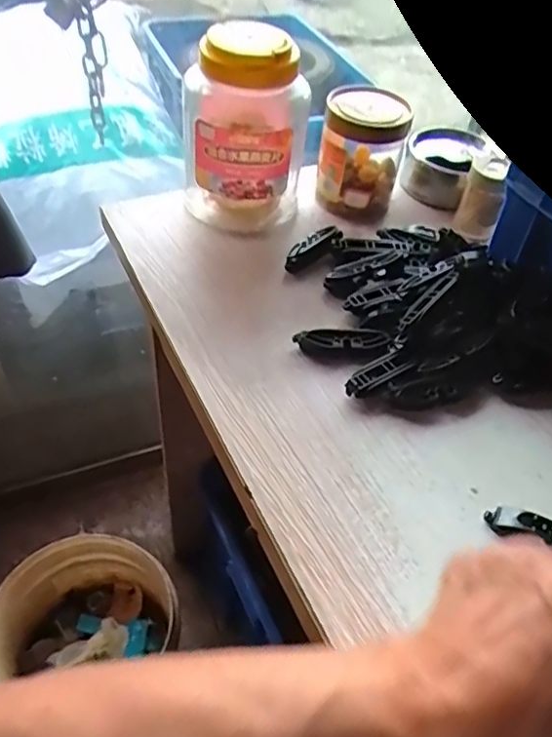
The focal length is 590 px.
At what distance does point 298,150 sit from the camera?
0.56 metres

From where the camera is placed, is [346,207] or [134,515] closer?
[346,207]

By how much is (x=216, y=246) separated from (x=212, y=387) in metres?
0.20

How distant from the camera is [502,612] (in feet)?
0.93

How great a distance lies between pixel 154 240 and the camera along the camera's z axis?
0.58 meters

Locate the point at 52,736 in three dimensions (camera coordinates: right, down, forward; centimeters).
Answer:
(-9.6, 15.8, 25.1)

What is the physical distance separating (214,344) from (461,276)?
0.702ft

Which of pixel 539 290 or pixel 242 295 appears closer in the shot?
pixel 539 290

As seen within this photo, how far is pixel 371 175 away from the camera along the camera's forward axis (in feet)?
2.06

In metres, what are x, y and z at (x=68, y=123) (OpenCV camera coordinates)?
(-0.381, -0.451, 1.079)

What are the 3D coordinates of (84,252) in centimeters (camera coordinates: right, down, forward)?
(-34.3, -20.8, 104.9)

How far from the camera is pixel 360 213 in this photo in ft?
2.06

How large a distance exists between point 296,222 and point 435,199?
0.16 metres

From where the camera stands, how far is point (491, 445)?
0.44 meters

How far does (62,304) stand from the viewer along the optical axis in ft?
3.59

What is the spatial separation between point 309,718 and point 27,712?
0.12m

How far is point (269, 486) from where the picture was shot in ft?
1.32

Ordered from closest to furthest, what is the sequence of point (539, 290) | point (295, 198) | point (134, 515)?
1. point (539, 290)
2. point (295, 198)
3. point (134, 515)

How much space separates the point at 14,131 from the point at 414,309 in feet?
2.97

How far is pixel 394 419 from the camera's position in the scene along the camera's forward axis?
0.45 m

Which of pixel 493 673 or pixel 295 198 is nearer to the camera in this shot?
pixel 493 673

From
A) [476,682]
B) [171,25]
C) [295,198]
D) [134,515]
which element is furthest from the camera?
[171,25]

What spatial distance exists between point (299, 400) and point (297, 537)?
0.11 metres
